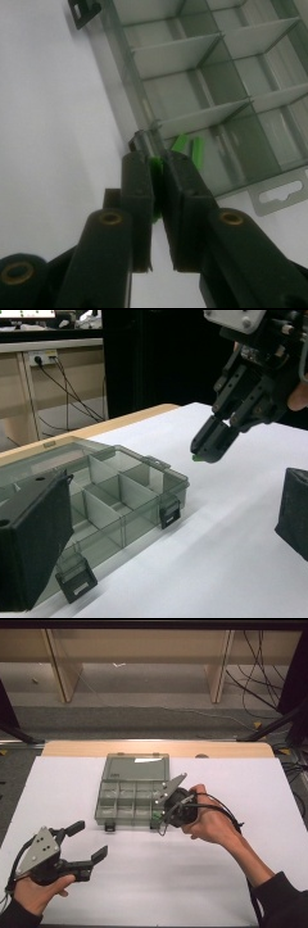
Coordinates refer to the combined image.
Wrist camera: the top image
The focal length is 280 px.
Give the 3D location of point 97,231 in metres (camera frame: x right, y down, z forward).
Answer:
(-0.013, 0.018, 0.062)

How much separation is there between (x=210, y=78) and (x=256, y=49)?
0.05m

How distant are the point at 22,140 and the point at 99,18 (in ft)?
0.37

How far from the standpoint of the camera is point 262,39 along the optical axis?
21.4 centimetres

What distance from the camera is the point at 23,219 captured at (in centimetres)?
16.6

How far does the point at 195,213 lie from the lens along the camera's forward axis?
75 mm

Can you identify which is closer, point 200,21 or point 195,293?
point 195,293

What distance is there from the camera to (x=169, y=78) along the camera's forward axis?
21.5cm

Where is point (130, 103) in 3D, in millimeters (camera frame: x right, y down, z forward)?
(-17, -36, 196)

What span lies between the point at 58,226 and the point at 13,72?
0.11 metres

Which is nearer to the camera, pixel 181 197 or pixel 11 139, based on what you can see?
pixel 181 197

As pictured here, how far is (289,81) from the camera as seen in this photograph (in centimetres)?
24.1

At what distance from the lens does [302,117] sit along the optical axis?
0.23 m

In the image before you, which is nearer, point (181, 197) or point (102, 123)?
point (181, 197)

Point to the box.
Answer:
(242,82)

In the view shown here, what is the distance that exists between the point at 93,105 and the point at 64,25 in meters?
0.07

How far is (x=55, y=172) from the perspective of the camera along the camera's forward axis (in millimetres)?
178

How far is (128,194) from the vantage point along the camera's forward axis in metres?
0.07
